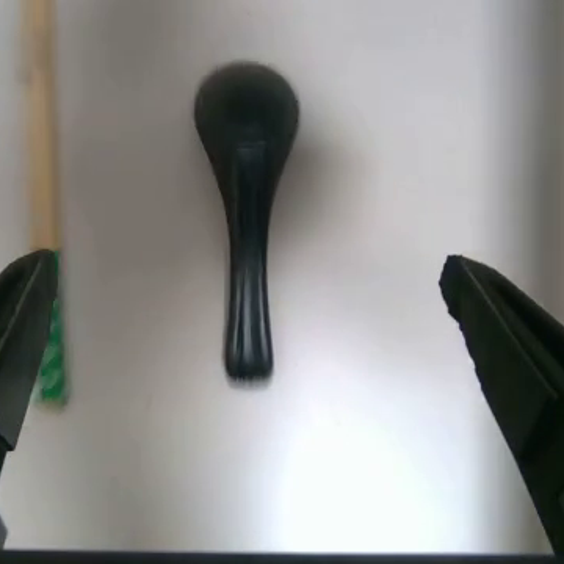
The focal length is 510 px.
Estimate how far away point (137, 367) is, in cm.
26.5
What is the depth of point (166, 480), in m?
0.266
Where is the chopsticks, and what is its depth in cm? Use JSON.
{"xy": [38, 157], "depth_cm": 25.7}
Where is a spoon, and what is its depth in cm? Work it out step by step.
Pixel: (248, 204)
Opposite edges: (246, 63), (246, 381)
Apparent size = 381 - 63 = 318 px
Actual size: about 15.7 cm
Distance from the camera = focal length * actual size / apparent size = 510 * 15.7 / 318 = 25.2 cm
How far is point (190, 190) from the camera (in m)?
0.262
